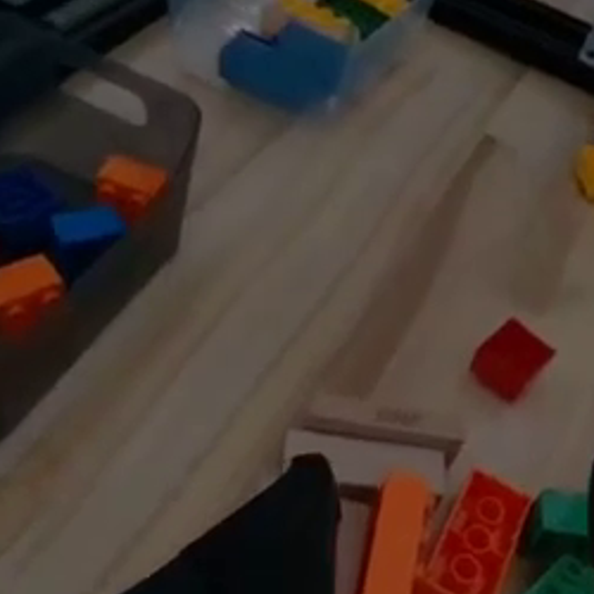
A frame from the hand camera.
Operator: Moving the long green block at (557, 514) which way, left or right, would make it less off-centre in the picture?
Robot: Left.
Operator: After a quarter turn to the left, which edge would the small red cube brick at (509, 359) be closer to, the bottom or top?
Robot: Top.
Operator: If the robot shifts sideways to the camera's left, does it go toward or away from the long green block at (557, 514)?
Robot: Away from.
